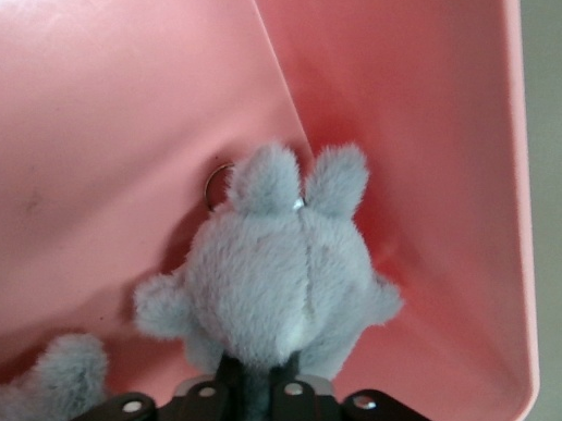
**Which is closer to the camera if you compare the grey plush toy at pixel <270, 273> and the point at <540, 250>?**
grey plush toy at pixel <270, 273>

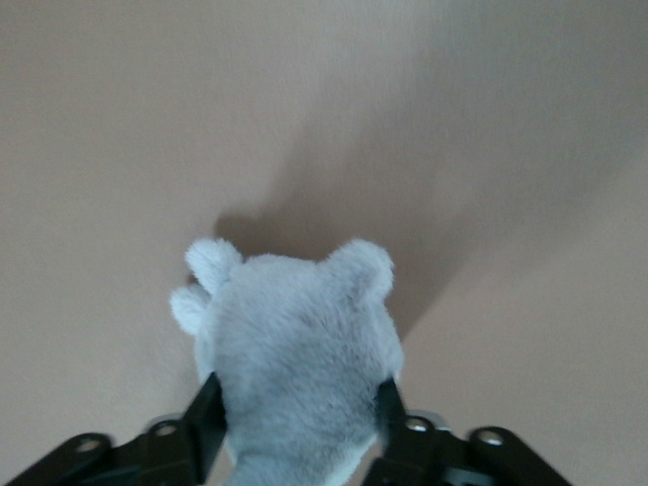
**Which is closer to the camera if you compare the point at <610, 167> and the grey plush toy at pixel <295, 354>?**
grey plush toy at pixel <295, 354>

